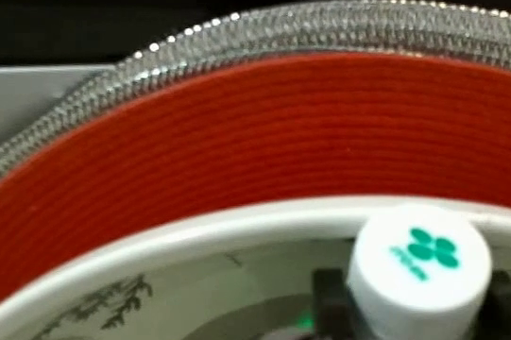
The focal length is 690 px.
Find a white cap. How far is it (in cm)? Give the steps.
Location: (419, 276)
Edges: (348, 267), (480, 305)
Apparent size = √((480 − 348)² + (305 − 267)²) = 137 px
True size ≈ 2.9 cm
Depth = focal length × true size ÷ apparent size = 690 × 2.9 ÷ 137 = 14.6 cm
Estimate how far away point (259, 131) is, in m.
0.225
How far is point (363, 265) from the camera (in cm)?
15.2
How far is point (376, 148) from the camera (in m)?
0.230
